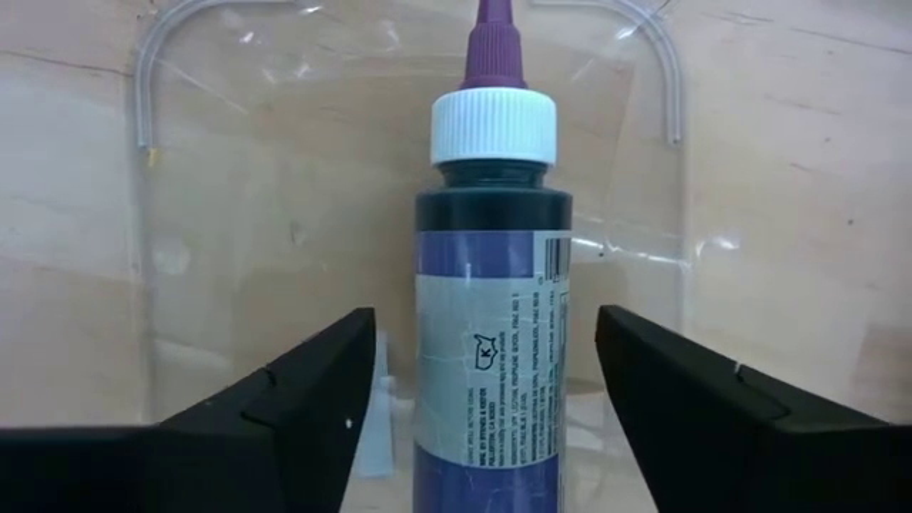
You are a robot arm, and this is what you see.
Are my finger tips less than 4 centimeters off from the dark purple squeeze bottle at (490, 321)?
Yes.

